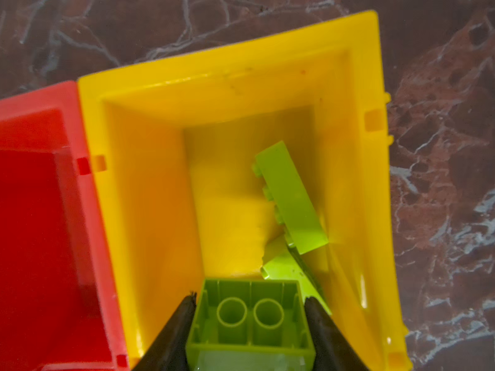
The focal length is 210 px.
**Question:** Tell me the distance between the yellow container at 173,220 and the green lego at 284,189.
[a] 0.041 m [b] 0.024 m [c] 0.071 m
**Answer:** [c] 0.071 m

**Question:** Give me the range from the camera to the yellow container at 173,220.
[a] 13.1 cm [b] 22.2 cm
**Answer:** [a] 13.1 cm

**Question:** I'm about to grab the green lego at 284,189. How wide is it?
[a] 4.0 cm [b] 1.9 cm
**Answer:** [b] 1.9 cm

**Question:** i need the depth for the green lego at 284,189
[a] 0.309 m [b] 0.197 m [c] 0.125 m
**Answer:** [c] 0.125 m

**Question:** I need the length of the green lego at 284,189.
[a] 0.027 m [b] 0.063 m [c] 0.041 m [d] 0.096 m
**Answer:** [b] 0.063 m

